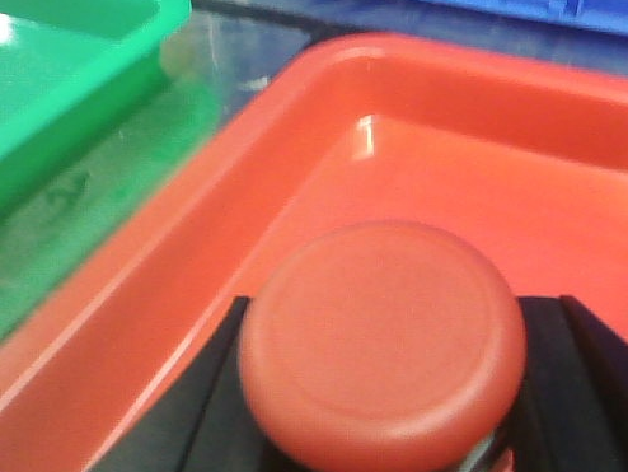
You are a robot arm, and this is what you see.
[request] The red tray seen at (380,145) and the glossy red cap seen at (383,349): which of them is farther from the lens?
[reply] the red tray
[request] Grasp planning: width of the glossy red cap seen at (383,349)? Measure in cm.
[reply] 3.6 cm
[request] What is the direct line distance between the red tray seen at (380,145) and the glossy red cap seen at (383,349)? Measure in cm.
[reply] 18.0 cm
